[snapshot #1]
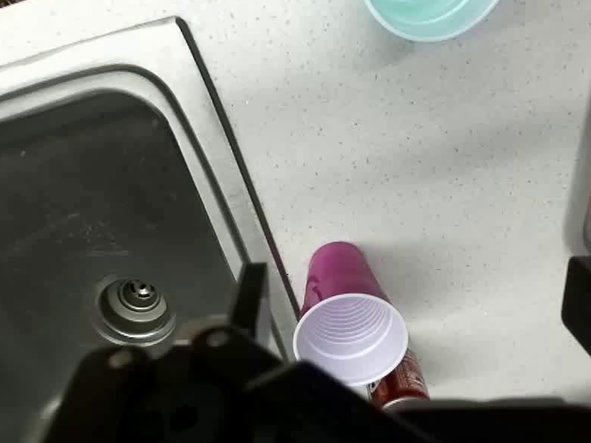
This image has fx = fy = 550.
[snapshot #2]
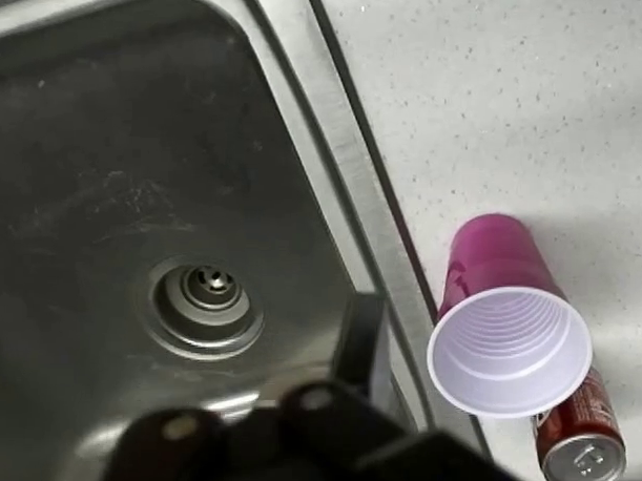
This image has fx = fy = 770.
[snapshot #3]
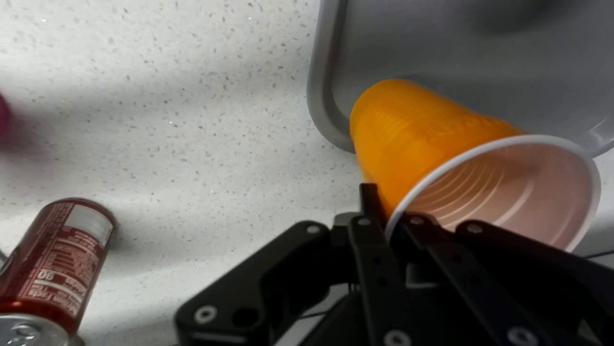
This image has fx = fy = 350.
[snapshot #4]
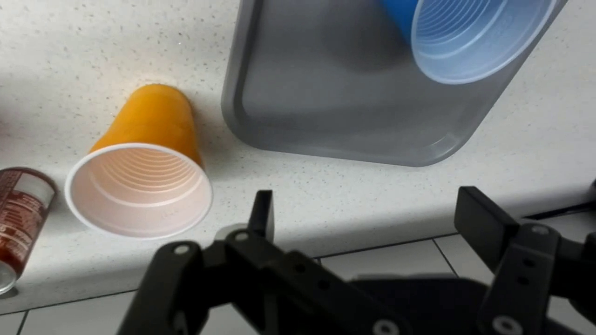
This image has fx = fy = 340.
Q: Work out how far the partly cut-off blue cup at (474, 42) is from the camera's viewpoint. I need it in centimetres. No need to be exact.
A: roughly 25 centimeters
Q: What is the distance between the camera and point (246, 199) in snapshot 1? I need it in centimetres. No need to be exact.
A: roughly 51 centimeters
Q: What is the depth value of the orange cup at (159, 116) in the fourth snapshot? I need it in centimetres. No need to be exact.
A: roughly 25 centimeters
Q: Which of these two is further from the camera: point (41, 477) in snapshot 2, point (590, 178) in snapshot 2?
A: point (41, 477) in snapshot 2
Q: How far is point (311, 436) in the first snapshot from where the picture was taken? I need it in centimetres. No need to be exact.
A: roughly 8 centimeters
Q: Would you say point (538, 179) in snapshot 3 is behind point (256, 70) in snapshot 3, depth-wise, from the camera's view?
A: no
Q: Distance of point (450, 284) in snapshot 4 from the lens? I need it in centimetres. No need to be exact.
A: roughly 9 centimeters
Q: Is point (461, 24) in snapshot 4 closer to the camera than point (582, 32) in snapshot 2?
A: yes
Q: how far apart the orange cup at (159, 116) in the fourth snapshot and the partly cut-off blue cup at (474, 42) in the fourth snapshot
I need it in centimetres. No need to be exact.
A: roughly 24 centimeters
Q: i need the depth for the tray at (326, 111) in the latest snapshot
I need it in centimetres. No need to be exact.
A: roughly 37 centimeters
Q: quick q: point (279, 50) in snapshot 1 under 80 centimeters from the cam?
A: yes
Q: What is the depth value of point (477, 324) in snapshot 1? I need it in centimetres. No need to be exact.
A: roughly 58 centimeters
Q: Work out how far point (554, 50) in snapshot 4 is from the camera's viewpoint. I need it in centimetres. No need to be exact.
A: roughly 39 centimeters
